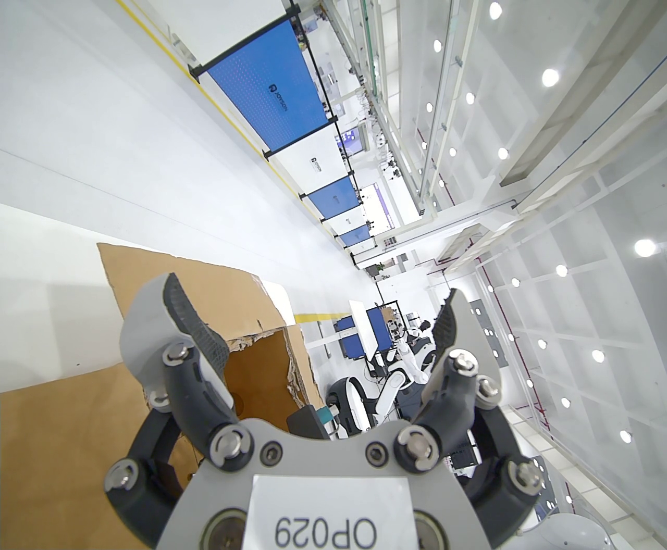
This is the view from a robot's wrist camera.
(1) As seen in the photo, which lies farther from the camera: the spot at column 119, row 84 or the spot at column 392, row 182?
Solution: spot at column 392, row 182
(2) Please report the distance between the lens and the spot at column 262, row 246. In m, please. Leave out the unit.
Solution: 2.54
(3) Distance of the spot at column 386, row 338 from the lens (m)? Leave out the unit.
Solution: 3.22
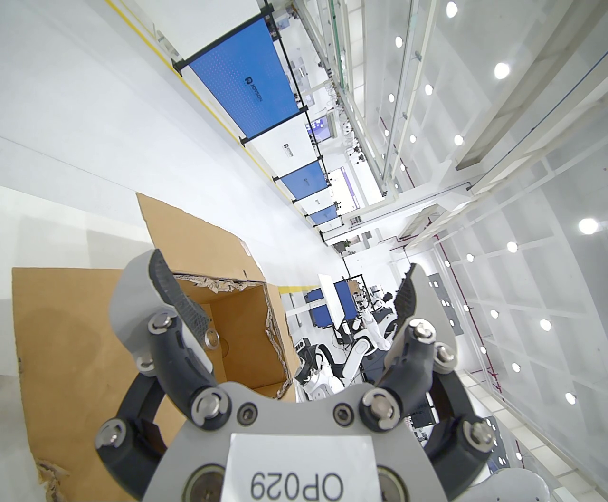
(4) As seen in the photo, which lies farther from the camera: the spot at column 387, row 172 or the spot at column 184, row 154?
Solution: spot at column 387, row 172
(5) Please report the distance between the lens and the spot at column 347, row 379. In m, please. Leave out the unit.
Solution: 2.49
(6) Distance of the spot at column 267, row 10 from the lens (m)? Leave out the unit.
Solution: 2.13
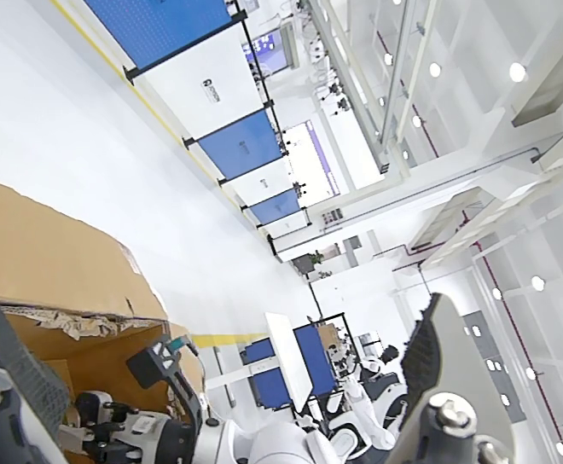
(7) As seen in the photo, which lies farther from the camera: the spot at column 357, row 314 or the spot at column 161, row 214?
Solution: spot at column 357, row 314
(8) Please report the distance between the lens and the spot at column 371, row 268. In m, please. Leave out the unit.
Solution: 7.88
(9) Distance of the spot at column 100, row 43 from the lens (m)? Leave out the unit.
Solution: 3.36
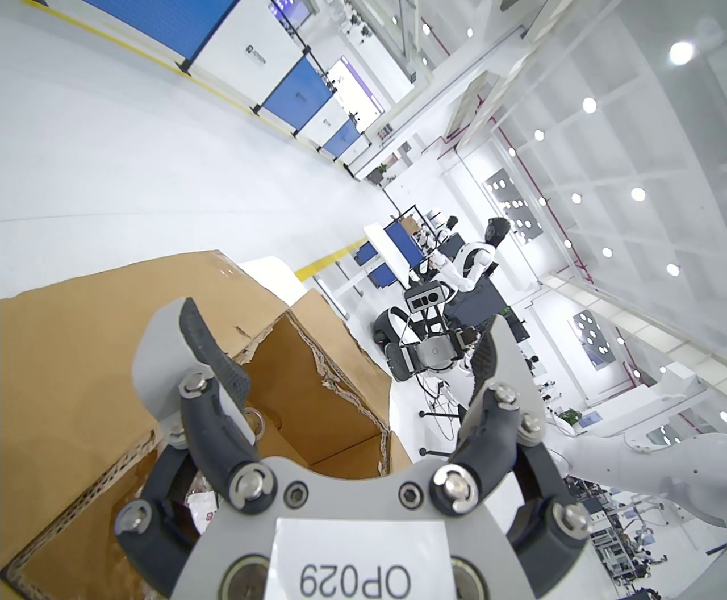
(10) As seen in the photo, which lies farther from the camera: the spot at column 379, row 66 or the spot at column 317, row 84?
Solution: spot at column 379, row 66
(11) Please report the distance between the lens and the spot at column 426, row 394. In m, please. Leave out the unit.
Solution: 2.99
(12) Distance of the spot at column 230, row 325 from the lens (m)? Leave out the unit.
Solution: 0.26
